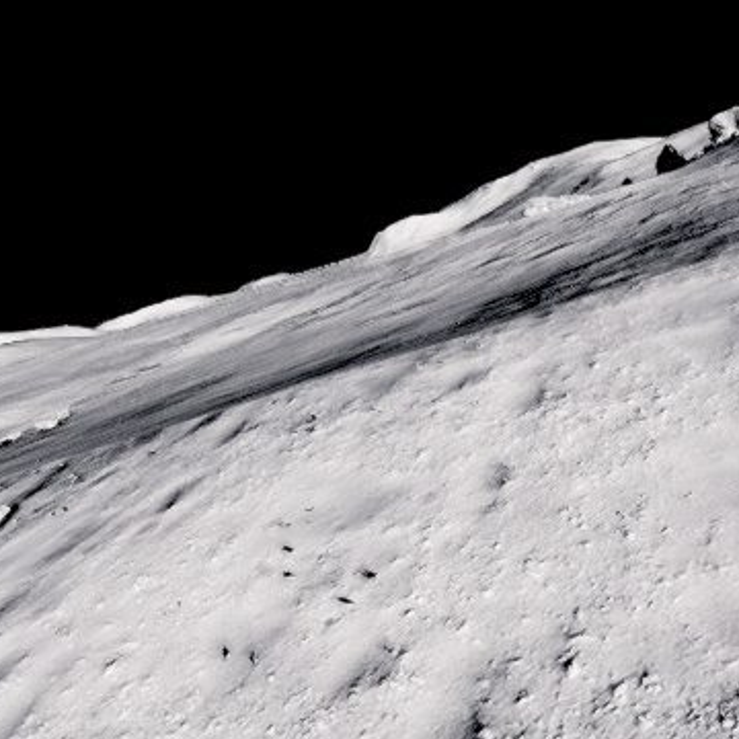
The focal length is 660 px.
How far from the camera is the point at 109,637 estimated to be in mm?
6244

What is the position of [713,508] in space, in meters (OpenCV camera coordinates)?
(2.73, 1.10, 4.84)

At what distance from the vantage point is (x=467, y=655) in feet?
14.8

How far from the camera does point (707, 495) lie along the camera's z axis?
16.4 ft

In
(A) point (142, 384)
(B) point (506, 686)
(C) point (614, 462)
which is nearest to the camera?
(B) point (506, 686)

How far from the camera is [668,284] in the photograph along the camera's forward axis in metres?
9.51

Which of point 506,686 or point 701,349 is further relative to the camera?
point 701,349

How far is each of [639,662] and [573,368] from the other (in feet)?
13.9

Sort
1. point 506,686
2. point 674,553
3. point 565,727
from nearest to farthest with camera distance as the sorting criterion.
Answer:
point 565,727
point 506,686
point 674,553

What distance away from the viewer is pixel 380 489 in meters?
6.82

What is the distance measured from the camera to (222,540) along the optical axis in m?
6.98

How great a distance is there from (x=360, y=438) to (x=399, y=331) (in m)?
7.01

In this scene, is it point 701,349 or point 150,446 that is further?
point 150,446

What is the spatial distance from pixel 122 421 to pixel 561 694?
1329 cm

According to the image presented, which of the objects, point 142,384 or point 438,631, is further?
point 142,384

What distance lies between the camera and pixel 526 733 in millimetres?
3754

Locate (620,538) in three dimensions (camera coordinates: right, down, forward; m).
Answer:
(2.01, 1.36, 4.94)

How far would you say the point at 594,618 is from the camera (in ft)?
14.2

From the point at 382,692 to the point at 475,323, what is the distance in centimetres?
817

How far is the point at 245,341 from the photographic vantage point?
25.0 metres

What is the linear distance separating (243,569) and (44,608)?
8.19 feet

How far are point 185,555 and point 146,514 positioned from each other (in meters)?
1.42

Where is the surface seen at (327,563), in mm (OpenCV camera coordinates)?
(-383, 1840, 6093)
